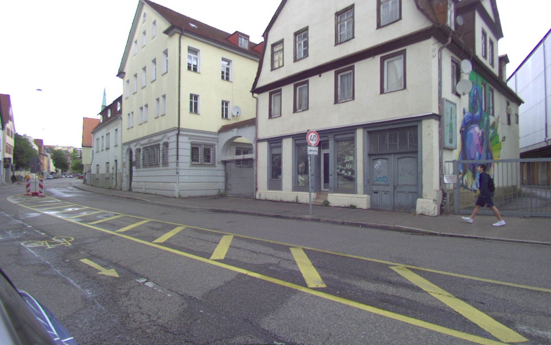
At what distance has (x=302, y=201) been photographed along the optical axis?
14.8 metres

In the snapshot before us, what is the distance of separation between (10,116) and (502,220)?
218ft

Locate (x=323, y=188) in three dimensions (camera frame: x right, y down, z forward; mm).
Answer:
(2698, 829, 14782)

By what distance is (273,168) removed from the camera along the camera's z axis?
1691cm

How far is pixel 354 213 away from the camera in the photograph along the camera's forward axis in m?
11.3

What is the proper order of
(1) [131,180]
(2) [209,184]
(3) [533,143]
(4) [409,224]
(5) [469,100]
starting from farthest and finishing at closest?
1. (3) [533,143]
2. (1) [131,180]
3. (2) [209,184]
4. (5) [469,100]
5. (4) [409,224]

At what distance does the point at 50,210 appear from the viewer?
1304 centimetres

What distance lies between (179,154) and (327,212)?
11.6 m

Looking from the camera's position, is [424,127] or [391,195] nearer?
[424,127]

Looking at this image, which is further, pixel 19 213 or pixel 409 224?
pixel 19 213

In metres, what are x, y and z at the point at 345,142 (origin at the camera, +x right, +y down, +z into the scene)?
(3.48, -1.30, 13.38)

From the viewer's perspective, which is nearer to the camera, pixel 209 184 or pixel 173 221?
pixel 173 221

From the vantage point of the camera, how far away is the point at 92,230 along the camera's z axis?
25.9 feet

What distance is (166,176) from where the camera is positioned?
19948mm

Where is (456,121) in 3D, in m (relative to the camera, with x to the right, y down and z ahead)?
(7.55, -1.98, 11.67)

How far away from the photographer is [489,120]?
1542 cm

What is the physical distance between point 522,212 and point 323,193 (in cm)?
768

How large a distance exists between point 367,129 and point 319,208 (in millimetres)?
3969

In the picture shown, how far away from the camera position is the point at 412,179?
1125 centimetres

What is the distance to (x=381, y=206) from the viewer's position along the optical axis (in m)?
12.1

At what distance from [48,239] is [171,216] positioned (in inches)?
175

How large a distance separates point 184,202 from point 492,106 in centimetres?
1792

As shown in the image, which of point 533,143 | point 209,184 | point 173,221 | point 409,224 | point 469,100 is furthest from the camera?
point 533,143
